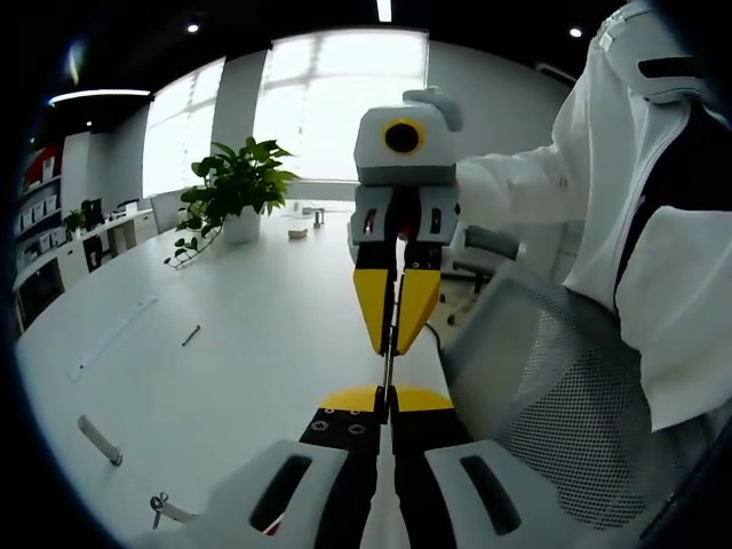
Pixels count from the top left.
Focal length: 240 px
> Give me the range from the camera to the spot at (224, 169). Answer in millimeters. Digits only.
599
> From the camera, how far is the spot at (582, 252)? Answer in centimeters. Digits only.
17.9
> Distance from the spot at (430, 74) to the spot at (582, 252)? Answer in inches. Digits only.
99.1
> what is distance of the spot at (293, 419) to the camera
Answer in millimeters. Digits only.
209
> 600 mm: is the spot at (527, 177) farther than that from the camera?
Nope.
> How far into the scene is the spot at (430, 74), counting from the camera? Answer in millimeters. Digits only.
1712
